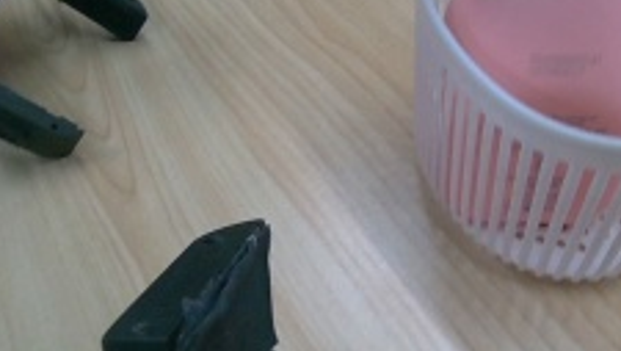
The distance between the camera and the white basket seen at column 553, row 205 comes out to 177 millimeters.
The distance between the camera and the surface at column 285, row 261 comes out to 246 millimeters.
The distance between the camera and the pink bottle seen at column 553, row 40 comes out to 165 millimeters.
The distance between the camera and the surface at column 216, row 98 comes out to 314 millimeters.
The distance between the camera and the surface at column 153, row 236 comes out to 265 millimeters.
